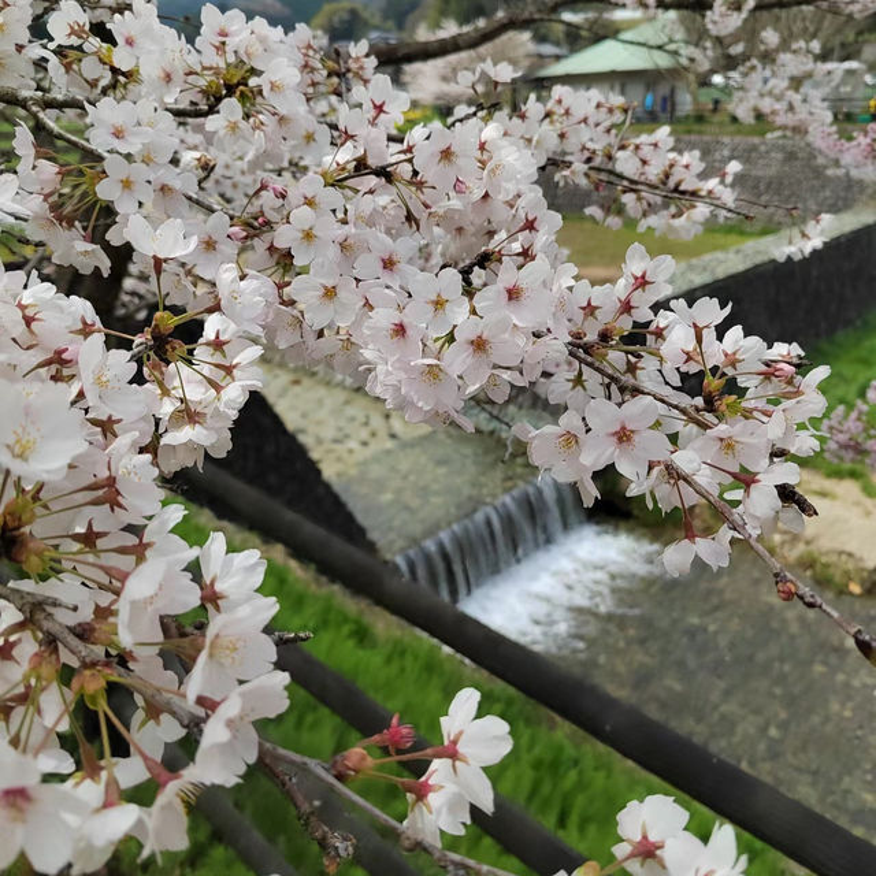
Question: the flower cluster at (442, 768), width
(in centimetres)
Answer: 7.9

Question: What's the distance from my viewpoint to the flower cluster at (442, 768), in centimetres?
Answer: 56.5

